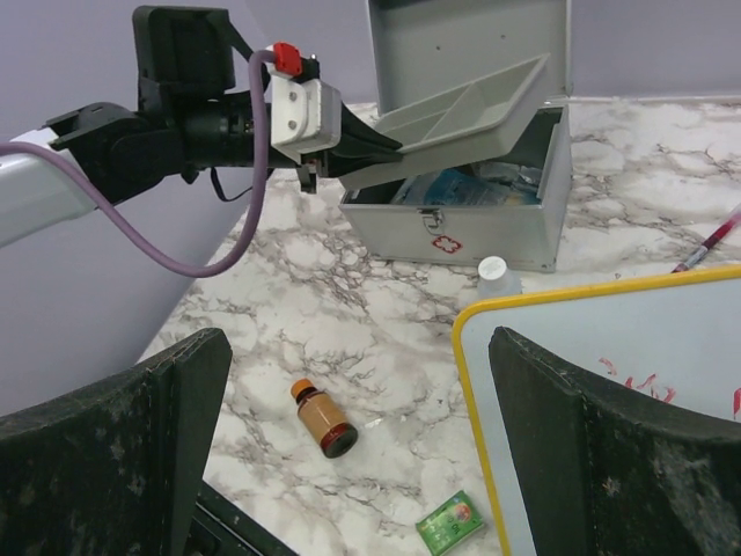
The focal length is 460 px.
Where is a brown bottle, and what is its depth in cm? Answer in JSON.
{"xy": [322, 417], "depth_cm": 51.0}
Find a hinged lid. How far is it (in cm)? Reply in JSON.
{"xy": [467, 68], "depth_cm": 59.3}
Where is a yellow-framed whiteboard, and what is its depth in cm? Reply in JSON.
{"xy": [654, 327], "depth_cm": 25.5}
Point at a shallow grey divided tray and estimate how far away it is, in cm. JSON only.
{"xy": [479, 130], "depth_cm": 38.8}
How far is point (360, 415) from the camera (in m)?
0.54
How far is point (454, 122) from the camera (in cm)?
47.0
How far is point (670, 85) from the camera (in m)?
0.61
